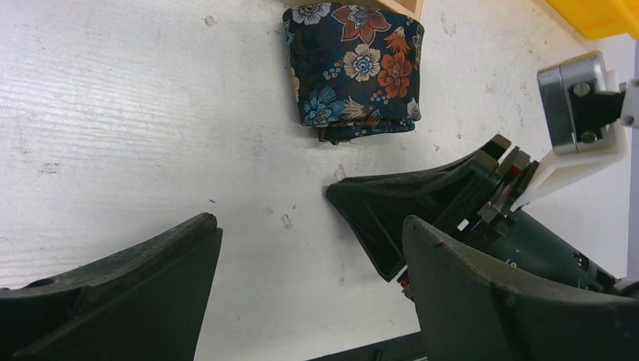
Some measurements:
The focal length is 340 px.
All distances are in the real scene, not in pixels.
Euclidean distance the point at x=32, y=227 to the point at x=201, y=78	12.4cm
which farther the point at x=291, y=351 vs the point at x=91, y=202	the point at x=291, y=351
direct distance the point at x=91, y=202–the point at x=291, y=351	17.0cm
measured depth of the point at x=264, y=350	24.4cm
